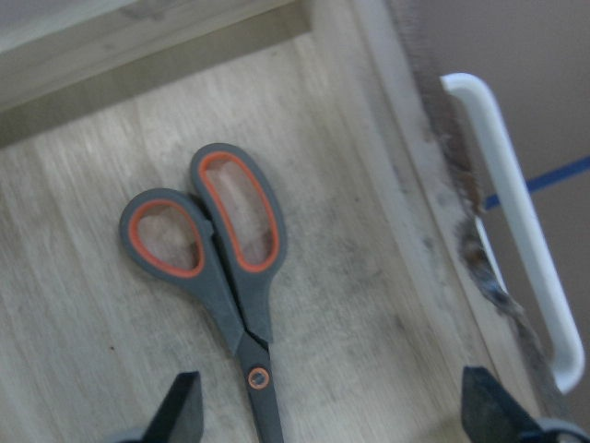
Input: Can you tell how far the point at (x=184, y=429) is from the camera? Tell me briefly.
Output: The camera depth at the point at (x=184, y=429) is 12.3 cm.
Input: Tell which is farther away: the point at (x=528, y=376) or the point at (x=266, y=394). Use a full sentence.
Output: Of the point at (x=528, y=376) and the point at (x=266, y=394), the one sitting further away is the point at (x=266, y=394).
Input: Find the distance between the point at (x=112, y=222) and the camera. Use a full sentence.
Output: In camera coordinates, the point at (x=112, y=222) has a depth of 21.4 cm.
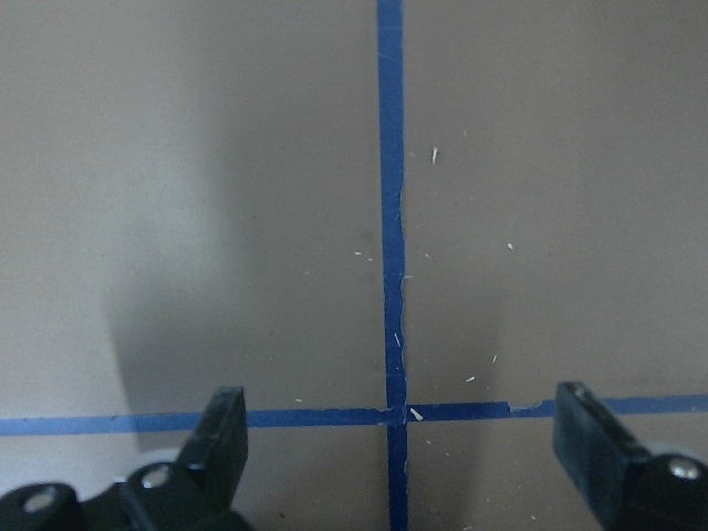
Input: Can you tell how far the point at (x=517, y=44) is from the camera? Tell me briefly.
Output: The camera depth at the point at (x=517, y=44) is 20.1 cm.
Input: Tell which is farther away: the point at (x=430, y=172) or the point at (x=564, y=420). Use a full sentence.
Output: Of the point at (x=430, y=172) and the point at (x=564, y=420), the one sitting further away is the point at (x=430, y=172).
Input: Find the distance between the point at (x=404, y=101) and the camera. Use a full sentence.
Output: In camera coordinates, the point at (x=404, y=101) has a depth of 20.8 cm.
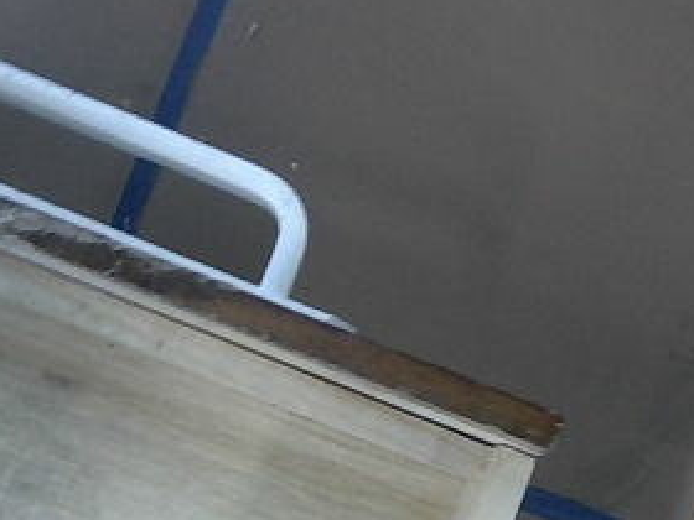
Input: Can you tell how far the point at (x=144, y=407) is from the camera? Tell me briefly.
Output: The camera depth at the point at (x=144, y=407) is 34.2 cm.
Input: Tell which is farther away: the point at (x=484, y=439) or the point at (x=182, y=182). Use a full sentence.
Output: Of the point at (x=484, y=439) and the point at (x=182, y=182), the one sitting further away is the point at (x=182, y=182).
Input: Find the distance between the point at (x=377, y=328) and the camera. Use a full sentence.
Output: In camera coordinates, the point at (x=377, y=328) has a depth of 43.8 cm.
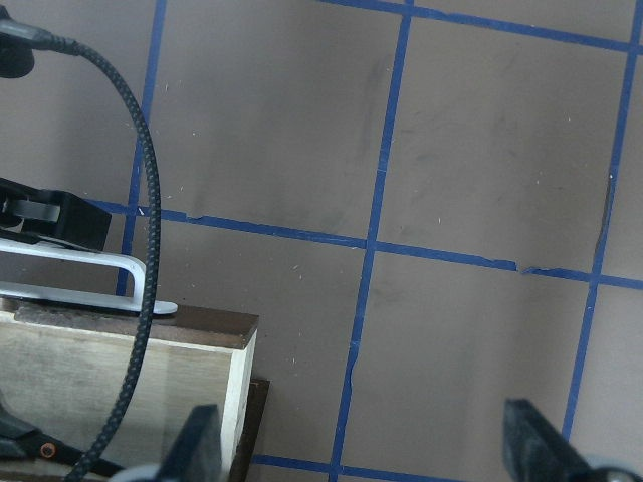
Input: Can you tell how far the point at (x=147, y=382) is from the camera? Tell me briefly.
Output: The camera depth at the point at (x=147, y=382) is 34.6 cm.
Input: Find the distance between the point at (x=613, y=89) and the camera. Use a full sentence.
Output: In camera coordinates, the point at (x=613, y=89) has a depth of 47.1 cm.
